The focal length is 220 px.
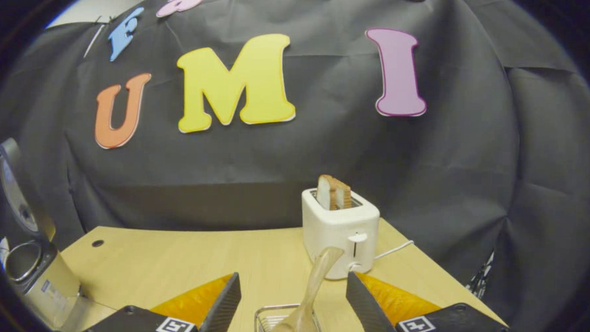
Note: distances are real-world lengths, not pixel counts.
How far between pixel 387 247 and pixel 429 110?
42.8cm

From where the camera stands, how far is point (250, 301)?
31.2 cm

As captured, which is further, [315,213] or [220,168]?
[220,168]

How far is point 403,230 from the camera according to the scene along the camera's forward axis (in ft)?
1.925

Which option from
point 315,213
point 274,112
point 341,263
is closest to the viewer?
point 341,263

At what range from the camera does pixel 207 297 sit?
93 millimetres

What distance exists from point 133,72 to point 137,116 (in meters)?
0.240

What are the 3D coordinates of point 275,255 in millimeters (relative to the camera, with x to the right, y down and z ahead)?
(-46, 243, 480)

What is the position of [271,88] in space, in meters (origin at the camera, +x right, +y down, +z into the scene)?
(-0.058, -0.232, 0.535)

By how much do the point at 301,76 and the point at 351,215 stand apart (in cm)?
40.1

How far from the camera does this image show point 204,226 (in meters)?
0.632

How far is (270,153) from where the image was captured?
564mm

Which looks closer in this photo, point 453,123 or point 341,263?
point 341,263

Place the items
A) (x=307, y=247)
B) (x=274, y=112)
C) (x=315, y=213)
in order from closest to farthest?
(x=315, y=213), (x=307, y=247), (x=274, y=112)

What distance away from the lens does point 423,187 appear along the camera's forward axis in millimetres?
558

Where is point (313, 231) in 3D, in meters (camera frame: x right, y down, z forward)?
(0.038, 0.150, 0.425)

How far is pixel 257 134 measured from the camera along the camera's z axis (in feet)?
1.838

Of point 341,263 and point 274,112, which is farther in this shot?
point 274,112

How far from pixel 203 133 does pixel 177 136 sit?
3.67 inches

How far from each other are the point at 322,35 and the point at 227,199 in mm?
592

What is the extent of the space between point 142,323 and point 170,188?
635mm

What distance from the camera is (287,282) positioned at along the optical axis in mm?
373

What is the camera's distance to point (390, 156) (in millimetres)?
551
